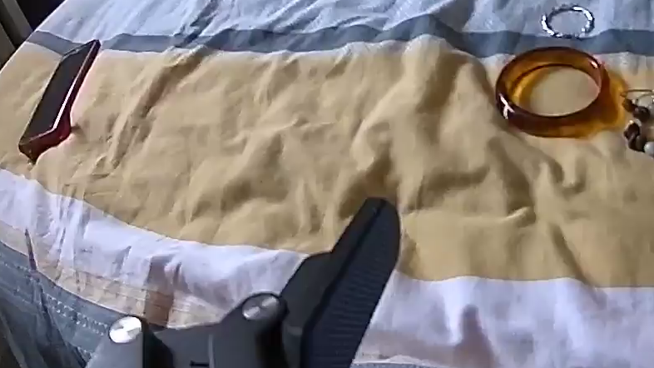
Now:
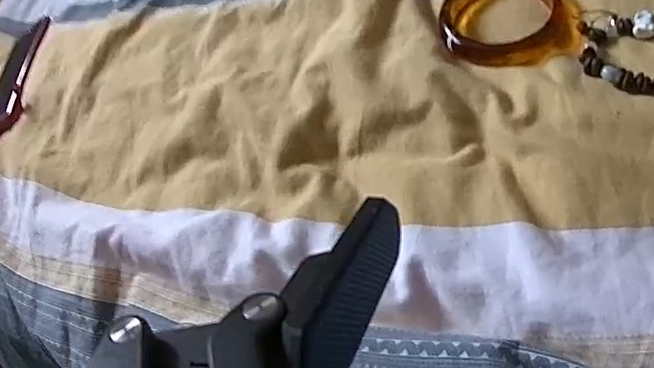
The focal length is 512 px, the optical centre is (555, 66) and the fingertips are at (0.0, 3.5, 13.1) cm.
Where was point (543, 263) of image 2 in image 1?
[588, 316]
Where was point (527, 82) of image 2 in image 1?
[577, 154]
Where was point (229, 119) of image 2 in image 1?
[289, 166]
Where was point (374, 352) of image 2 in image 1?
out of view
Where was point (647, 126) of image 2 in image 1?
out of view
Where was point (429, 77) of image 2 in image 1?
[487, 145]
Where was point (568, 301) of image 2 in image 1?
[609, 350]
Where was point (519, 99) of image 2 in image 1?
[569, 169]
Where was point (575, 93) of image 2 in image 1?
[621, 166]
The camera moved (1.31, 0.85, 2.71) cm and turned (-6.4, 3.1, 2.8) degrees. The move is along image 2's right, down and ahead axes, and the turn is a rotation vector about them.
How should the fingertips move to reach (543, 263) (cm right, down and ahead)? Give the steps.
Same point in image 1: (588, 316)
Lens distortion: too large to triangulate
Estimated depth ≈ 19.8 cm
Right of the camera ≈ -0.5 cm
Down from the camera ≈ 8.0 cm
Offset = (right, down, depth) − fingertips = (-0.5, 8.0, 19.8) − (0.0, 3.5, 13.1) = (-0.5, 4.5, 6.7) cm
Between the fingers? no
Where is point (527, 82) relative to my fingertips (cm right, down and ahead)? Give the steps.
Same point in image 1: (577, 154)
Lens distortion: small
Without the rotation = (577, 154) rotated by (6.4, -3.1, -2.8) degrees = (552, 95)
Shift in x = 552 − 527 = 25 px
Pixels from centre = 552 − 555 = -3 px
Depth = (focal length × move right − pixels from centre × move ahead) / shift = (512 × 1.31 − (-3) × 2.71) / 25 = (670.72 − (-8.13)) / 25 = 678.85 / 25 = 27.2 cm
Right of the camera = (x − centre x) × depth / focal length = (527 − 555) × 27.2 / 512 = -1.5 cm
Down from the camera = (y − centre y) × depth / focal length = (82 − 66) × 27.2 / 512 = 0.8 cm
Offset = (right, down, depth) − fingertips = (-1.5, 0.8, 27.2) − (0.0, 3.5, 13.1) = (-1.5, -2.7, 14.1) cm
Between the fingers? no
